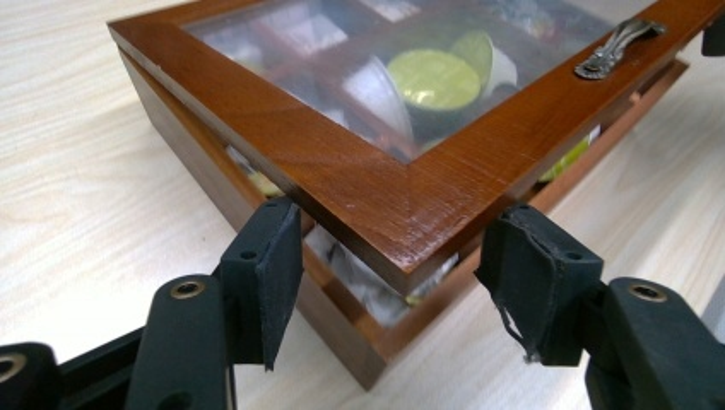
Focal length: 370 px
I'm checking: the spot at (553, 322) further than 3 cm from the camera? yes
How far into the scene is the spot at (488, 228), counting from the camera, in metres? 0.094 m
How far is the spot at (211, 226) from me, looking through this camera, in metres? 0.182 m
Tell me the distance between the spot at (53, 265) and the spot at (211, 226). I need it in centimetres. 6.8 cm
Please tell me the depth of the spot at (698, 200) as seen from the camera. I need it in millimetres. 222 mm
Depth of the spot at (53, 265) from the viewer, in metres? 0.164 m
